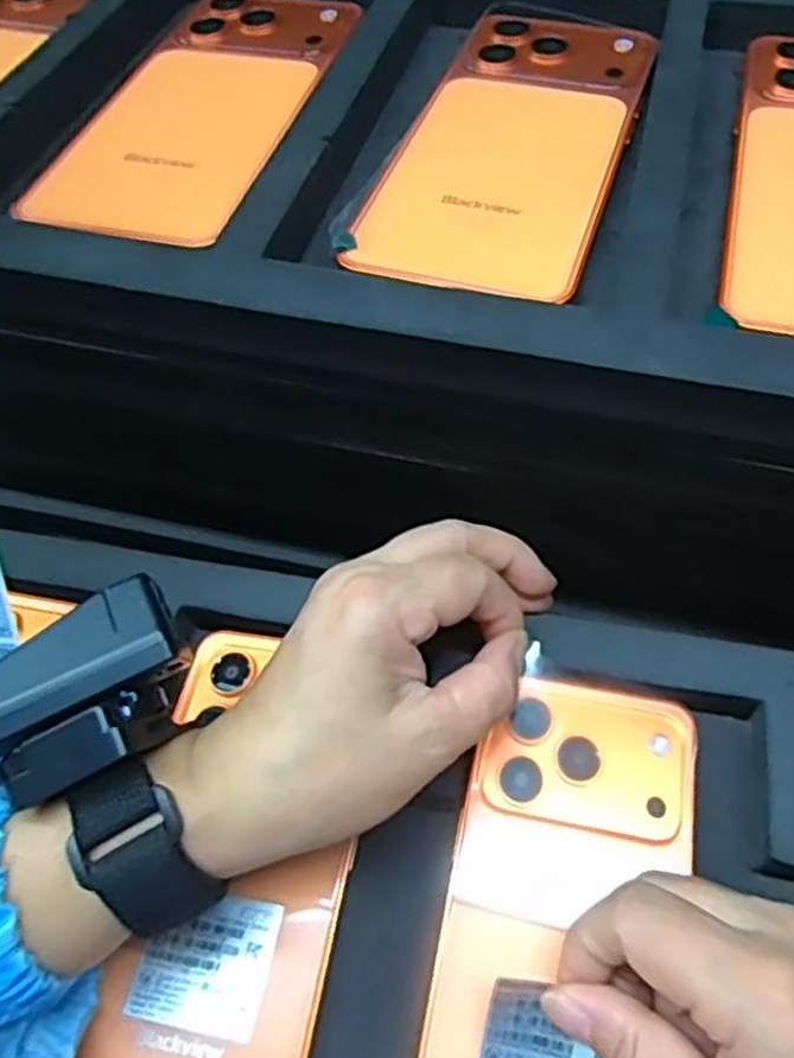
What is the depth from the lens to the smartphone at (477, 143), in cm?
27.9
